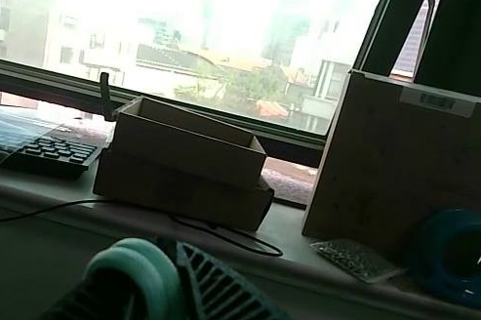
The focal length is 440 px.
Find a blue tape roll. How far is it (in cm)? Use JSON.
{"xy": [460, 255], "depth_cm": 49.1}
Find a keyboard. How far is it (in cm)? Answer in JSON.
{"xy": [36, 152], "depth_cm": 54.1}
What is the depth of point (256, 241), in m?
0.49
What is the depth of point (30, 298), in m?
0.53
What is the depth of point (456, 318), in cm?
46.1
